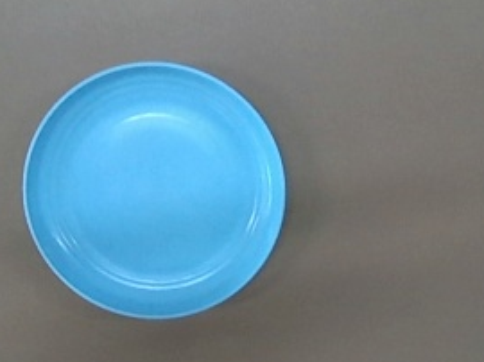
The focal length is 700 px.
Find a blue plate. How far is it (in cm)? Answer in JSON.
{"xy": [155, 192], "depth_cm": 54.4}
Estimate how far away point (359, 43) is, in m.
0.531
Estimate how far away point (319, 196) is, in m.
0.553
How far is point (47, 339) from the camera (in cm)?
57.0
